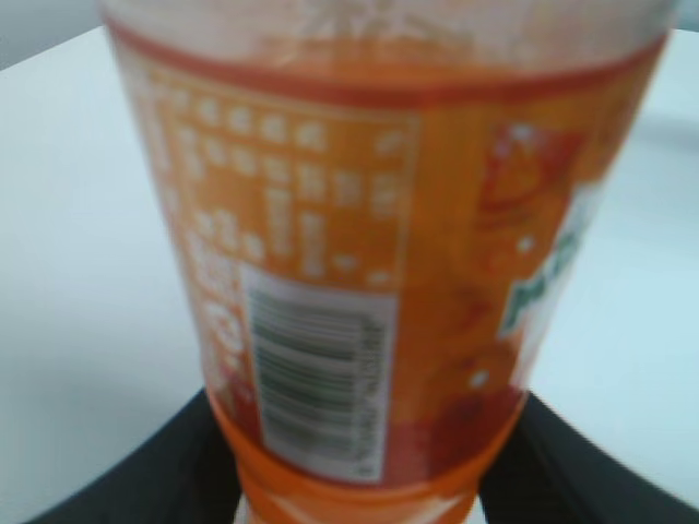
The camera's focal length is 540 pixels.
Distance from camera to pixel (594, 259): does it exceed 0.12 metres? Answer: yes
